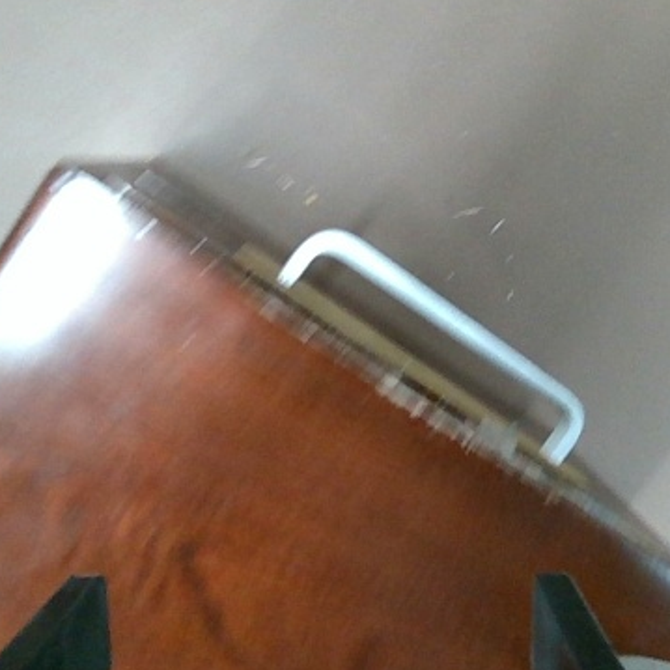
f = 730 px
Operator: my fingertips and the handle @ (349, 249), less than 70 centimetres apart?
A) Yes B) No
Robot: A) Yes
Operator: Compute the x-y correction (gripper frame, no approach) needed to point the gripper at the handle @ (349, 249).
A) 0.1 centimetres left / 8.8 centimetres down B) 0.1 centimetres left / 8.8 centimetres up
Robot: B) 0.1 centimetres left / 8.8 centimetres up
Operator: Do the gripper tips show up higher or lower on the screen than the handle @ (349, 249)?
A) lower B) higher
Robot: A) lower
